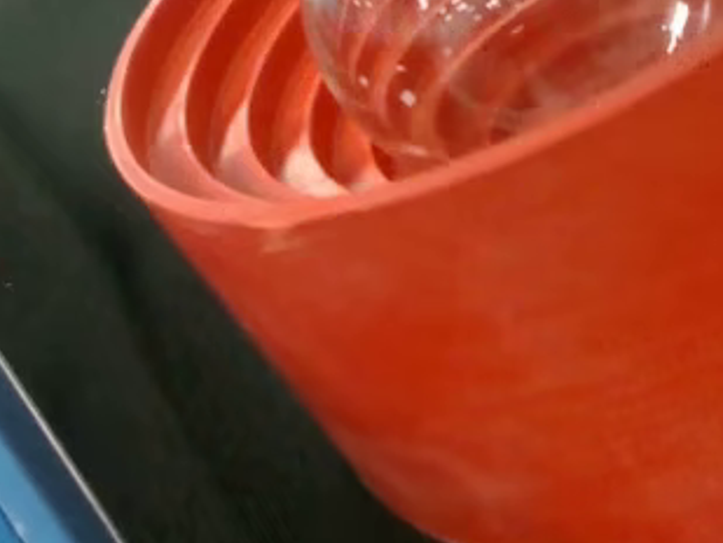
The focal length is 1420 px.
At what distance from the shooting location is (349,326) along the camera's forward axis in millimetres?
122

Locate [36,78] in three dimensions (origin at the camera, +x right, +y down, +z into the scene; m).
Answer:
(-0.070, -0.042, 0.308)

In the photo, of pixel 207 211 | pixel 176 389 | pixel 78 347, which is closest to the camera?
pixel 207 211

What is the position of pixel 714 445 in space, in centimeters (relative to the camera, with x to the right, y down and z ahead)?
(3.0, 1.5, 12.2)

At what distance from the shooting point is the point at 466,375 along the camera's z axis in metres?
0.121

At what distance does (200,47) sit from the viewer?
161 mm

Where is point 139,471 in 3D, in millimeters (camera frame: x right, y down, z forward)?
(-29, 26, 183)

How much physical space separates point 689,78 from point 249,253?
0.040 m

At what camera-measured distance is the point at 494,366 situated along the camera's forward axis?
4.69 inches

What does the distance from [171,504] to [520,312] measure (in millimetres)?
75

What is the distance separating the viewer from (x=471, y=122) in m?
0.143

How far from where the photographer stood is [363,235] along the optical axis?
112 millimetres

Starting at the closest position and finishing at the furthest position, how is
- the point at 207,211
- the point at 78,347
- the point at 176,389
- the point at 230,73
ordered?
the point at 207,211 → the point at 230,73 → the point at 176,389 → the point at 78,347

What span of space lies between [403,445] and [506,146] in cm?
3.9

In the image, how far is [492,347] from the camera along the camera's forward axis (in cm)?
11.7

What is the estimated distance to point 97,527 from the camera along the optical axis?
0.134 metres

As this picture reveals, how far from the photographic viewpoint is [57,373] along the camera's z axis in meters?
0.211

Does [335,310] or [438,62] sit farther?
[438,62]

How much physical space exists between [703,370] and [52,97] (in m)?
0.205

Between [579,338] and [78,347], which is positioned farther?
[78,347]

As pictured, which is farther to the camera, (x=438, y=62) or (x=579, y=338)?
(x=438, y=62)
